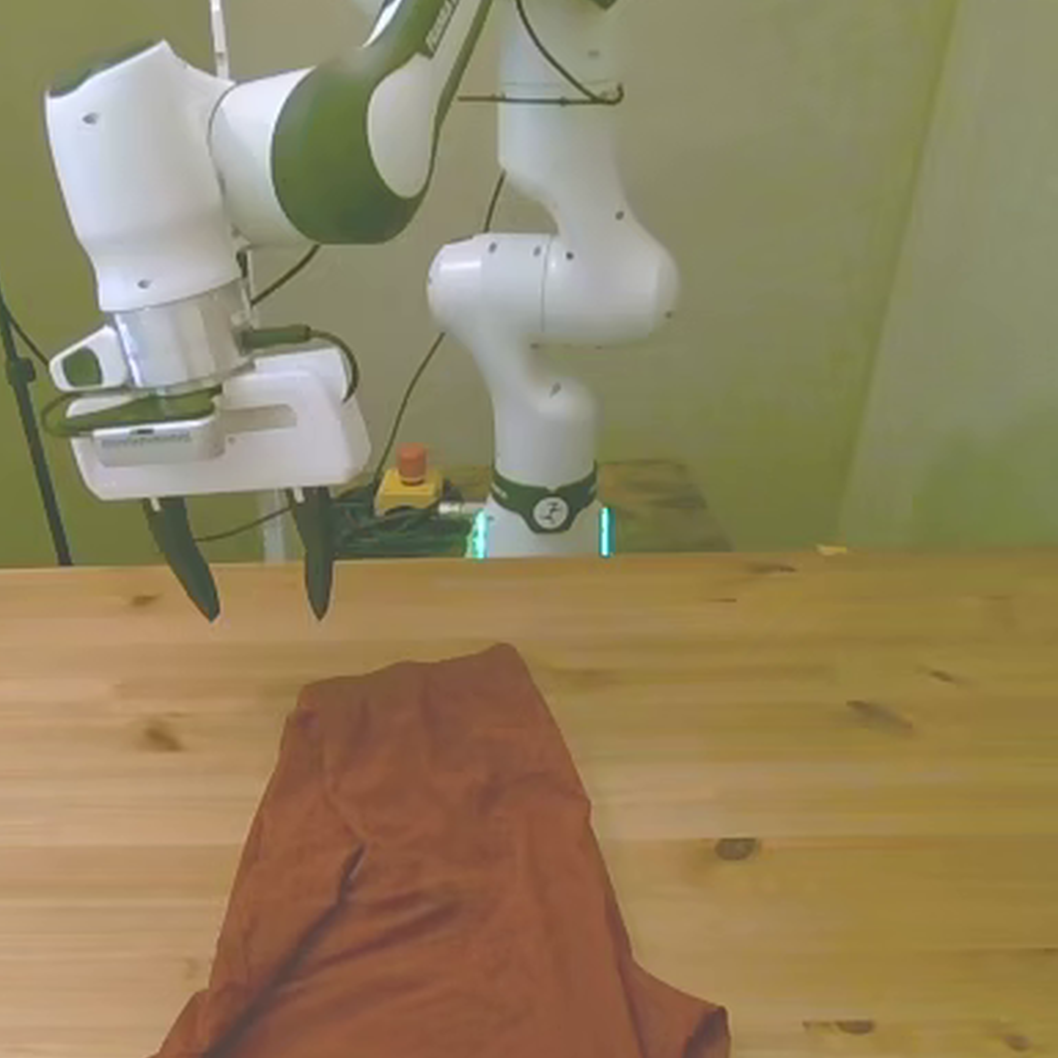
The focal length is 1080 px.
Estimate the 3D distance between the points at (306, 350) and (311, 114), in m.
0.125
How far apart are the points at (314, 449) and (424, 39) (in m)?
0.241
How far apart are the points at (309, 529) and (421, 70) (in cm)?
27.5
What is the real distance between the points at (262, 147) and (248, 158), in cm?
1.3
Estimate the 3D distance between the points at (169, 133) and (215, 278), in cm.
7.9
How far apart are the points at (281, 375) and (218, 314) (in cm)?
5.0
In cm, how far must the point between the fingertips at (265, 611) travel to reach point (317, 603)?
5.0
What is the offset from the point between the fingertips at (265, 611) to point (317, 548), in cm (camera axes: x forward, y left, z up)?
-4.7, -3.9, 4.0
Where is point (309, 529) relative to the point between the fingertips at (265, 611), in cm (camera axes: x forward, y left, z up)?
-6.4, -3.5, 5.1
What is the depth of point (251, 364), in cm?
65.3
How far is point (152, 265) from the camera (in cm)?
60.7
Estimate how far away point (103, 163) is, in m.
0.579
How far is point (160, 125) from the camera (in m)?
0.582
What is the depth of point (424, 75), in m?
0.624
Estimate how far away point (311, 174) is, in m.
0.587
